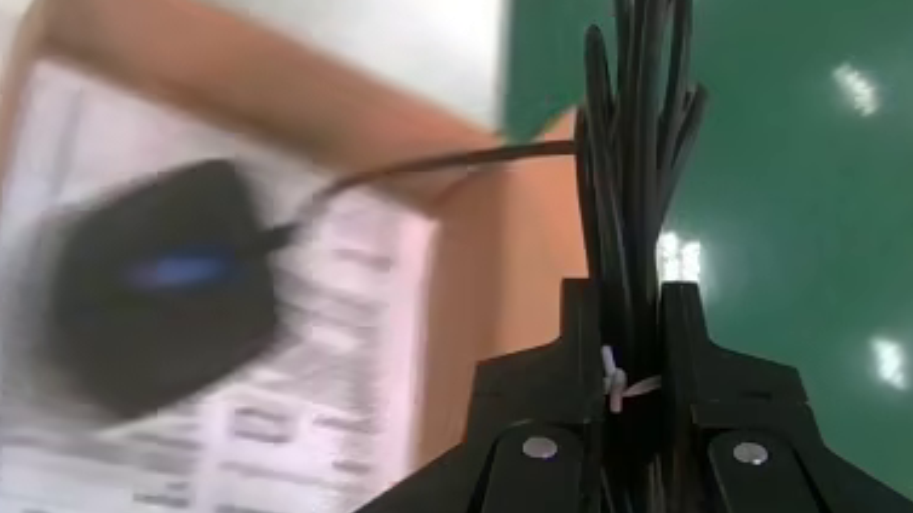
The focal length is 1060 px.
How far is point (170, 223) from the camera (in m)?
0.361
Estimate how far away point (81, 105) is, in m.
0.358
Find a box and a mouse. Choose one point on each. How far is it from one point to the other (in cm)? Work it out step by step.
Box: pixel (112, 22), depth ≈ 34.0 cm
Mouse: pixel (161, 301), depth ≈ 35.0 cm
Offset in the image plane ≈ 9.1 cm
Depth offset = 35.0 − 34.0 = 1.0 cm
Total distance = √(offset in the image plane² + depth offset²) = √(9.1² + 1.0²) = 9.2 cm
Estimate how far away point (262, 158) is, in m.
0.397
